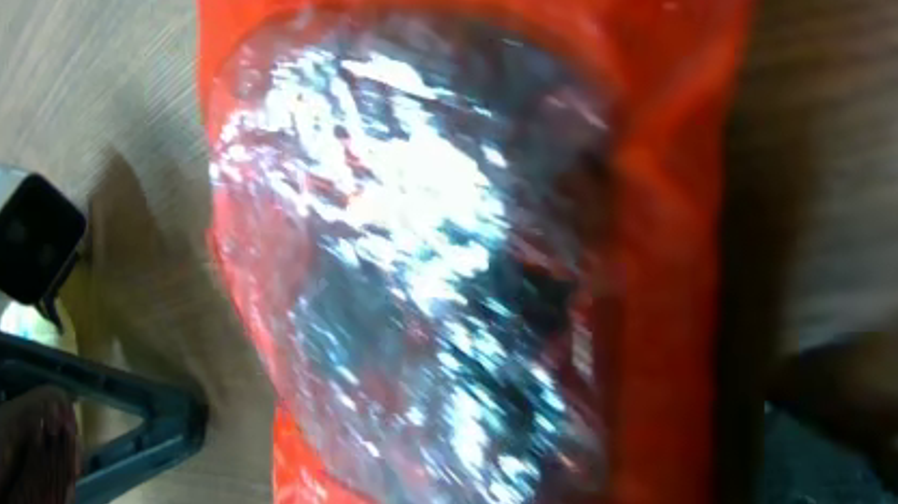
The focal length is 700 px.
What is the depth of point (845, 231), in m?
0.09
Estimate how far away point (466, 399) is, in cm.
8.4
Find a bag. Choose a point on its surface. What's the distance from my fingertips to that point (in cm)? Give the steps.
Where the fingertips would meet: pixel (412, 423), depth ≈ 9.5 cm
Bag: pixel (464, 214), depth ≈ 8.0 cm
Ahead = object depth − fingertip depth = 8.0 − 9.5 = -1.5 cm
Right of the fingertips ≈ 0.6 cm
Down from the fingertips ≈ -2.9 cm
Straight-line distance = √(ahead² + right² + down²) = √((-1.5)² + 0.6² + (-2.9)²) = 3.3 cm
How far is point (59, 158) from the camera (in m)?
0.31
